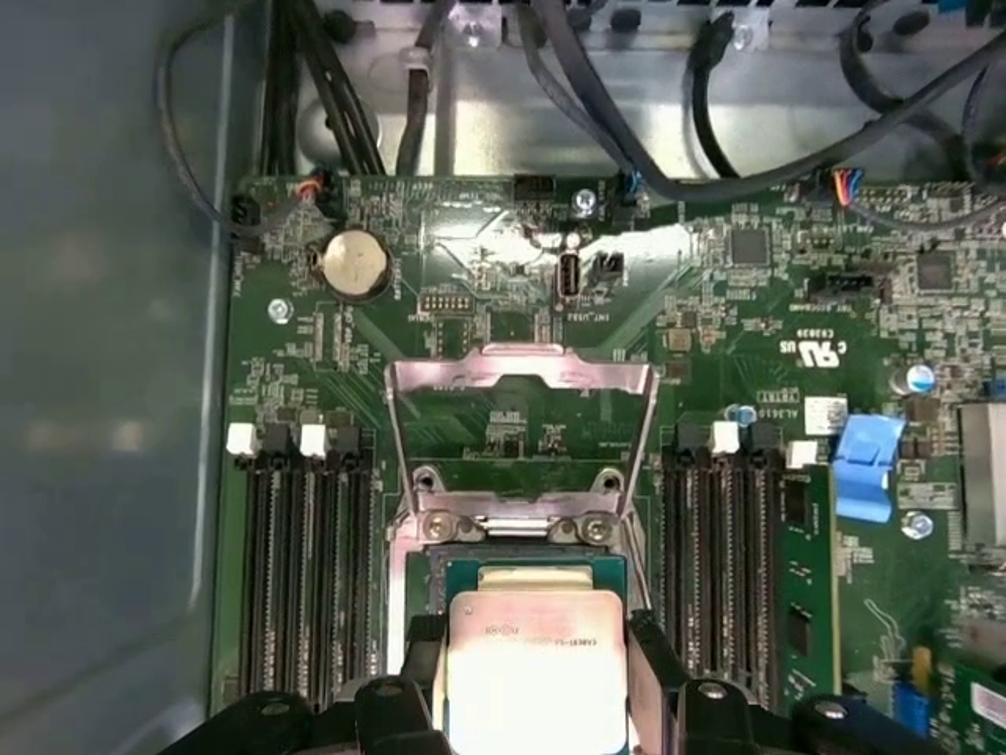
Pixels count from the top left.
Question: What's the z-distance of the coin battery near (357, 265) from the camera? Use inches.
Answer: 7.4 inches.

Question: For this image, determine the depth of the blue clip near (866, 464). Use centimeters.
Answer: 18.4 centimeters.

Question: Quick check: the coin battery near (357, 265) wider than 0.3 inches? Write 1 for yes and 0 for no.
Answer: 1

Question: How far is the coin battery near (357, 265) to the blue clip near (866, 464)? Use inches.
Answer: 6.4 inches.

